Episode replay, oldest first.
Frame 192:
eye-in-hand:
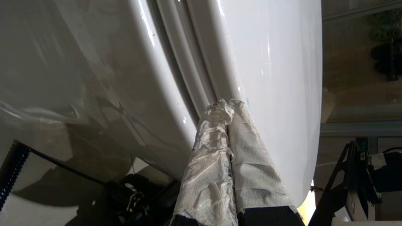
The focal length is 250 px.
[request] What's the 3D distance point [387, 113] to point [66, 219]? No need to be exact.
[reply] approximately 128 centimeters
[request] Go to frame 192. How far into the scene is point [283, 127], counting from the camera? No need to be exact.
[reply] approximately 22 centimeters
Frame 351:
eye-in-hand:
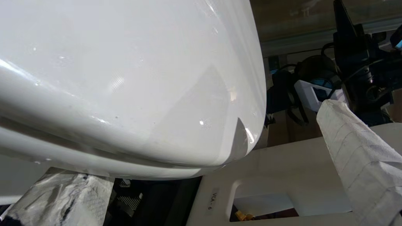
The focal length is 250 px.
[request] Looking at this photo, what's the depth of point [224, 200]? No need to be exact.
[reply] approximately 32 centimeters
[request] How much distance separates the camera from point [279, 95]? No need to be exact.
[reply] approximately 54 centimeters
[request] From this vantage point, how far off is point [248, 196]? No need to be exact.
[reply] approximately 32 centimeters
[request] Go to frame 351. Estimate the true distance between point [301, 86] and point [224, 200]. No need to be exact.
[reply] approximately 31 centimeters
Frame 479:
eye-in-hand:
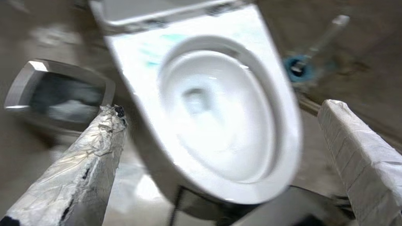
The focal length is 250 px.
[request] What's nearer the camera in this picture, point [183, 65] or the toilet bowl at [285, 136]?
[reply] the toilet bowl at [285, 136]
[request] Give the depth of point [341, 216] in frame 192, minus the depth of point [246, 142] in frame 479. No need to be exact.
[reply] -28 centimeters
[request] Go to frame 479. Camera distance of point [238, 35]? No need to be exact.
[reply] approximately 68 centimeters
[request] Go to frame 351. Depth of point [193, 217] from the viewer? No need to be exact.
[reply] approximately 32 centimeters
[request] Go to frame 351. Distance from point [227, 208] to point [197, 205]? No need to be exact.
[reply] approximately 5 centimeters
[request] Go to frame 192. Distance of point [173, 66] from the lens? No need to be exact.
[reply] approximately 14 centimeters
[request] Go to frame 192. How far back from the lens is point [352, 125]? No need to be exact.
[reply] approximately 116 centimeters
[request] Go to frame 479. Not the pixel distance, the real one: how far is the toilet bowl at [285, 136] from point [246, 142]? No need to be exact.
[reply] approximately 13 centimeters
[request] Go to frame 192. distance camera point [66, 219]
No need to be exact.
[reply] approximately 50 centimeters
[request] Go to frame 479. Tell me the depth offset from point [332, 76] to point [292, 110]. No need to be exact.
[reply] approximately -25 centimeters
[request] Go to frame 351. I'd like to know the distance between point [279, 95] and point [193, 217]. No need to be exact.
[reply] approximately 34 centimeters
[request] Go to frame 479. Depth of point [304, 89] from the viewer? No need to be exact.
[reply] approximately 105 centimeters
